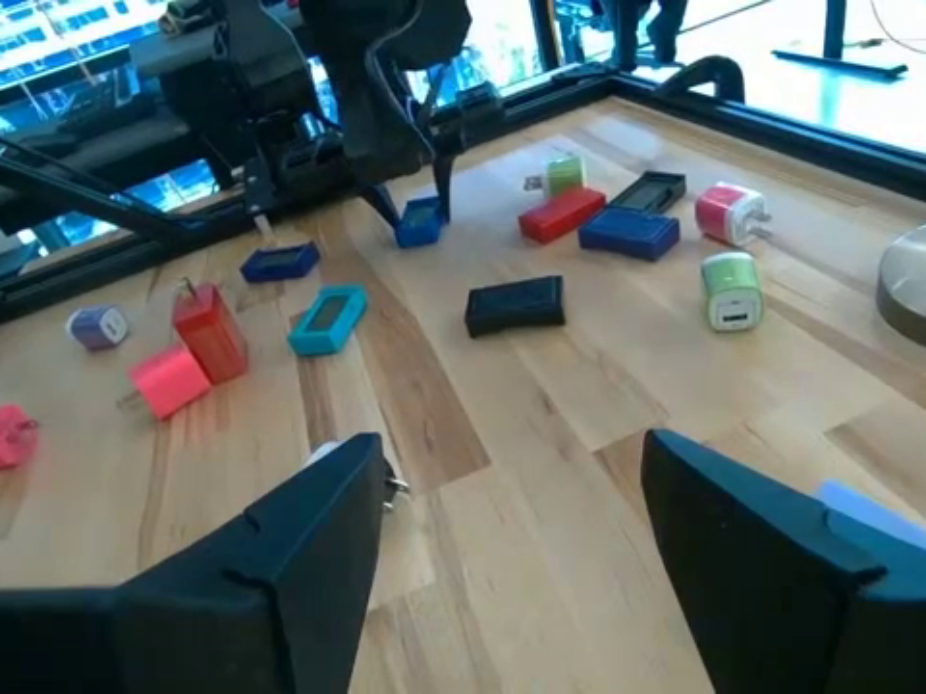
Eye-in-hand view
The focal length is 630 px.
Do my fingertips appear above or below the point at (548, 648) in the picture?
Above.
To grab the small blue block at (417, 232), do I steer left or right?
Left.
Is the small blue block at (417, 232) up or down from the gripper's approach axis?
Down.
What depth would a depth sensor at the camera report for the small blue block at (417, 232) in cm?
52.4 cm.
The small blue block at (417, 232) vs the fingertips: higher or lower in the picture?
Higher.
